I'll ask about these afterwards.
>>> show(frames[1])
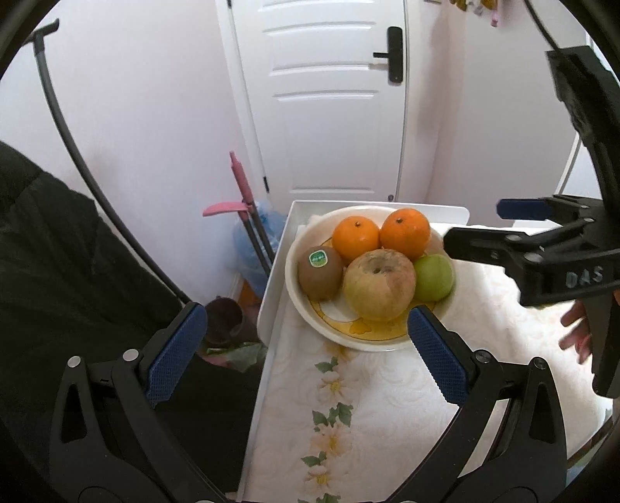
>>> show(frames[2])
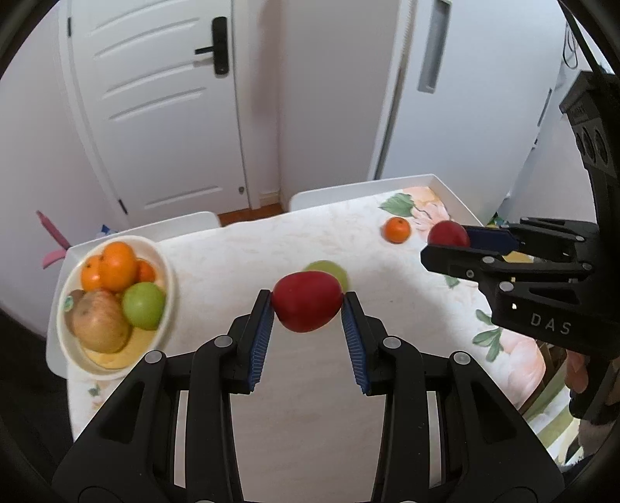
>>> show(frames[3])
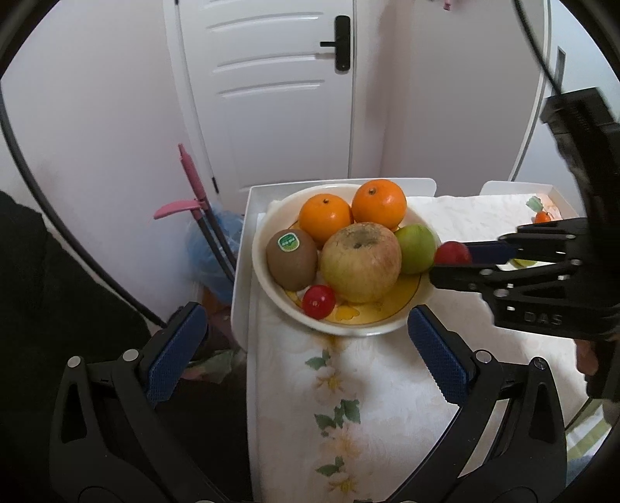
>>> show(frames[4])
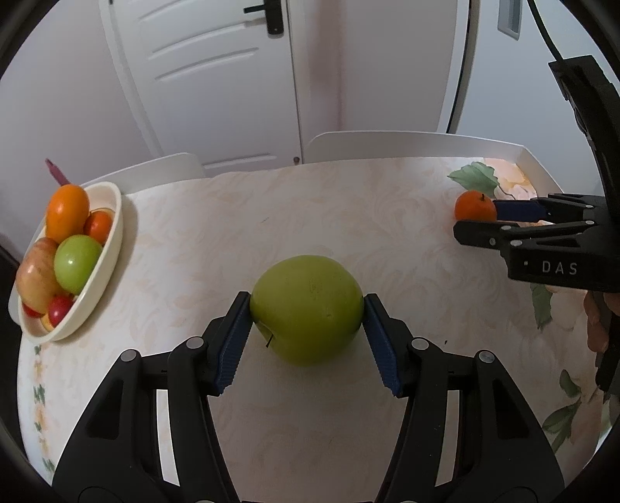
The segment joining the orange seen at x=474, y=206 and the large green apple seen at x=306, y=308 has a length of 5.9 inches.
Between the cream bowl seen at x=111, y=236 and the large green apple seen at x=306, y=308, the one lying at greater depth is the cream bowl.
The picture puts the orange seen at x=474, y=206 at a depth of 5.9 inches.
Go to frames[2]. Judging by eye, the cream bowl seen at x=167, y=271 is 9.2 inches from the camera.
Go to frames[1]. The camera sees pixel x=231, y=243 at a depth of 43.2 inches.
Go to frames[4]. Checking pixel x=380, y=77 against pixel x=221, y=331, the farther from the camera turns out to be pixel x=380, y=77.
